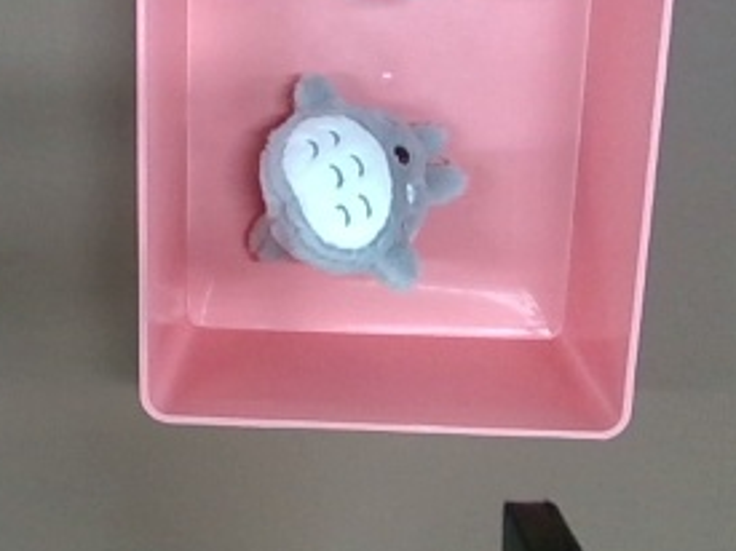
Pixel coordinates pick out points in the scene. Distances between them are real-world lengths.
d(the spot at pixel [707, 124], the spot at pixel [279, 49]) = 240mm.
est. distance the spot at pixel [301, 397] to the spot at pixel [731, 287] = 258mm.
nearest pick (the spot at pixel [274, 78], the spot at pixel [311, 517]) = The spot at pixel [274, 78].
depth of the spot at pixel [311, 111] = 545mm.
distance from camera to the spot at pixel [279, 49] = 562mm.
